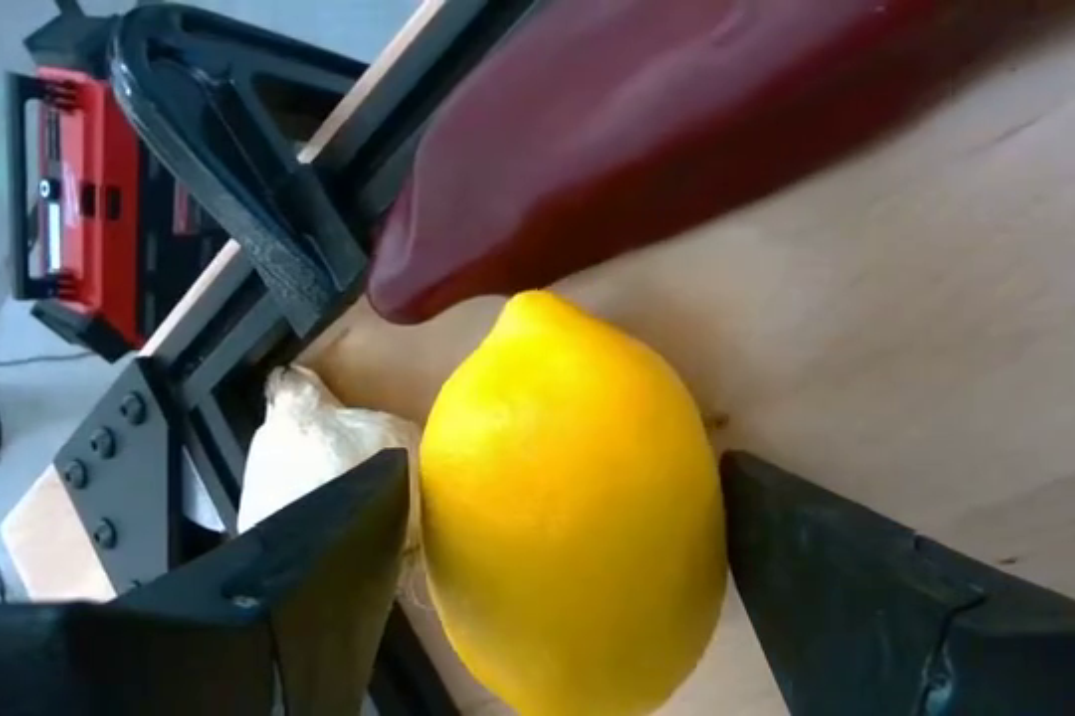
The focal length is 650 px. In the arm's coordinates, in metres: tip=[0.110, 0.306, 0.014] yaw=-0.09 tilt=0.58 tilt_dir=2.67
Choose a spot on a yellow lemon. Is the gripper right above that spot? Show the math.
Yellow lemon: pixel (554, 448)
Spot straight below the gripper: (570, 477)
Error right in the picture ≈ 0.005 m (measured parallel to the ground, though from here the point appears left of the landing spot)
Error up in the picture ≈ 0.010 m
Picture right, in the arm's axes = (cos(yaw), sin(yaw)) = (cos(-0.09), sin(-0.09)) = (0.996, -0.090)
Picture up, in the arm's axes = (-sin(yaw), cos(yaw)) = (0.090, 0.996)
Move = error right · picture right + error up · picture up = 0.005 · (0.996, -0.090) + 0.010 · (0.090, 0.996) = (0.006, 0.010) m
Goal = tip + move = (0.110, 0.306) + (0.006, 0.010) = (0.116, 0.316) m
Length of the move = √(0.006² + 0.010²) = 0.012 m
Lined up (within 0.02 m)? 0.012 < 0.02, so yes
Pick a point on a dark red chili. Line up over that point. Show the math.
Dark red chili: pixel (667, 120)
Spot straight below the gripper: (570, 477)
Error right in the picture ≈ 0.019 m
Error up in the picture ≈ 0.054 m
Picture right, in the arm's axes = (cos(yaw), sin(yaw)) = (cos(-0.09), sin(-0.09)) = (0.996, -0.090)
Picture up, in the arm's axes = (-sin(yaw), cos(yaw)) = (0.090, 0.996)
Move = error right · picture right + error up · picture up = 0.019 · (0.996, -0.090) + 0.054 · (0.090, 0.996) = (0.024, 0.052) m
Goal = tip + move = (0.110, 0.306) + (0.024, 0.052) = (0.134, 0.358) m
Length of the move = √(0.024² + 0.052²) = 0.057 m
Lined up before moving (within 0.02 m)? 0.057 ≥ 0.02, so no
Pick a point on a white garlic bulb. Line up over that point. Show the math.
White garlic bulb: pixel (317, 448)
Spot straight below the gripper: (570, 477)
Error right in the picture ≈ -0.046 m
Error up in the picture ≈ 0.001 m
Picture right, in the arm's axes = (cos(yaw), sin(yaw)) = (cos(-0.09), sin(-0.09)) = (0.996, -0.090)
Picture up, in the arm's axes = (-sin(yaw), cos(yaw)) = (0.090, 0.996)
Move = error right · picture right + error up · picture up = -0.046 · (0.996, -0.090) + 0.001 · (0.090, 0.996) = (-0.046, 0.005) m
Goal = tip + move = (0.110, 0.306) + (-0.046, 0.005) = (0.064, 0.311) m
Length of the move = √((-0.046)² + 0.005²) = 0.046 m
Lined up before moving (within 0.02 m)? 0.046 ≥ 0.02, so no
